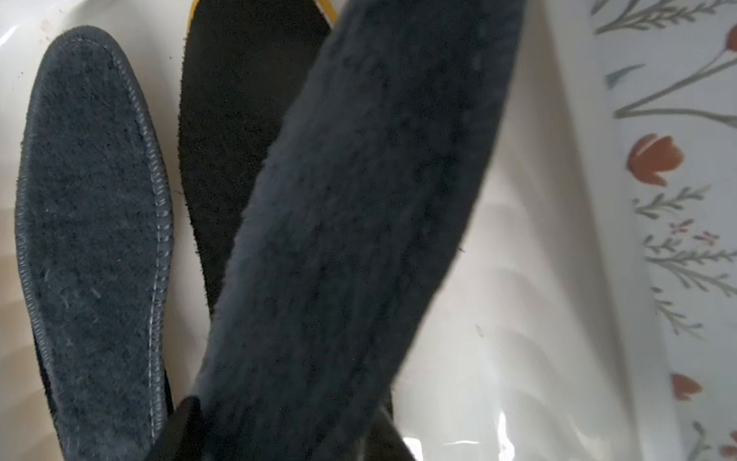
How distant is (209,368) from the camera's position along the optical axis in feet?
0.29

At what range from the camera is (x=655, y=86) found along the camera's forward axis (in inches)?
5.98

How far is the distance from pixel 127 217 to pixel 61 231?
35 millimetres

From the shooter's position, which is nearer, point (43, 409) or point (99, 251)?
point (99, 251)

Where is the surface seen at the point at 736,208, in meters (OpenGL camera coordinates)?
(0.113, 0.008, -0.159)

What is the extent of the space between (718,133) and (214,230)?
165 millimetres

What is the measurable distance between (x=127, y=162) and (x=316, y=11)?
3.48 inches

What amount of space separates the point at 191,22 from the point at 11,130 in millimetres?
116

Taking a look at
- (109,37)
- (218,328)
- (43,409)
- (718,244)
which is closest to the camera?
(218,328)

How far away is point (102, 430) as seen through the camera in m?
0.16

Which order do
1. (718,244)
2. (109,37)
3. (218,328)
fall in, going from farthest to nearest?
(718,244), (109,37), (218,328)

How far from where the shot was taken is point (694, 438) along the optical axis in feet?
0.58

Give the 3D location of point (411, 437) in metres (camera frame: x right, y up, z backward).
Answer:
(0.015, -0.078, -0.185)

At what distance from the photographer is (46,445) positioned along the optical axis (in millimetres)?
183

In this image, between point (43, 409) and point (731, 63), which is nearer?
point (731, 63)

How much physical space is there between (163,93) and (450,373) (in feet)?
0.51

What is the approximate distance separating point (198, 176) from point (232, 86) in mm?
32

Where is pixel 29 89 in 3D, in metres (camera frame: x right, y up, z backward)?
(-0.160, 0.061, -0.162)

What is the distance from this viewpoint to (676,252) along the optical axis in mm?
163

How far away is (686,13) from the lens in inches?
5.77

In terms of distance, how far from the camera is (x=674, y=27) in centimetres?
14.8

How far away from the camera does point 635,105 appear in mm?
154

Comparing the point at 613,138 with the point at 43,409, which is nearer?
the point at 613,138
